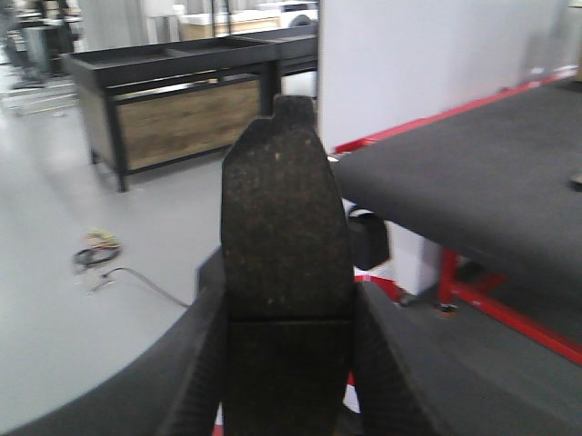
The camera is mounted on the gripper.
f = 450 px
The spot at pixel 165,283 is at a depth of 6.5 feet.
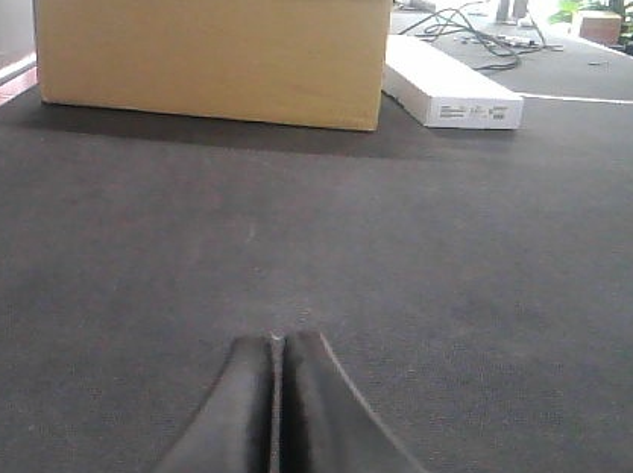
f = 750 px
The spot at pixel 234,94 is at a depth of 3.2 feet.
